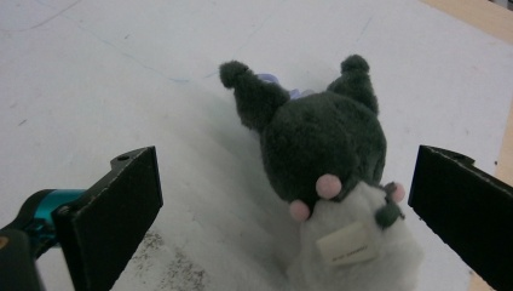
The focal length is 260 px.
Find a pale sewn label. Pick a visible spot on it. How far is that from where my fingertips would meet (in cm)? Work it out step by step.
Where the fingertips would meet: pixel (277, 160), depth ≈ 11.2 cm
Pale sewn label: pixel (347, 241), depth ≈ 10.2 cm
Ahead = object depth - fingertip depth = 10.2 - 11.2 = -1.0 cm
Right of the fingertips ≈ 2.7 cm
Down from the fingertips ≈ 3.1 cm
Distance = sqrt(ahead^2 + right^2 + down^2) = sqrt((-1.0)^2 + 2.7^2 + 3.1^2) = 4.2 cm
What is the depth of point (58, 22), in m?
0.19
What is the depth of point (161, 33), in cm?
19.7
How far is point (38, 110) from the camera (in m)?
0.16
